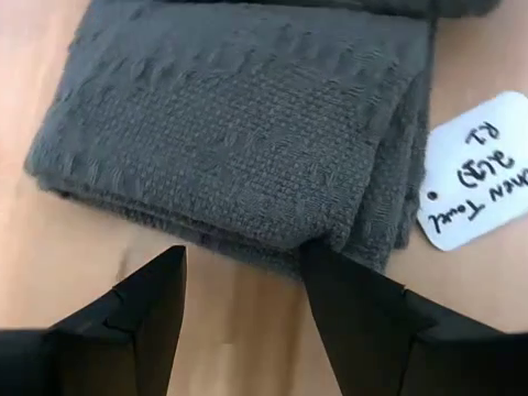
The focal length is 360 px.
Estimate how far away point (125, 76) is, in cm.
10.9
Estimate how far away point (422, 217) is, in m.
0.111
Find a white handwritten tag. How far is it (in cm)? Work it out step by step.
Position in the image: (506, 165)
Endpoints: (460, 114), (512, 219)
Size in pixels = √((512 − 460)² + (219 − 114)²) = 117 px
Actual size ≈ 3.6 cm
Distance = focal length × actual size ÷ size in pixels = 360 × 3.6 ÷ 117 = 11.1 cm
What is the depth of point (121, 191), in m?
0.103
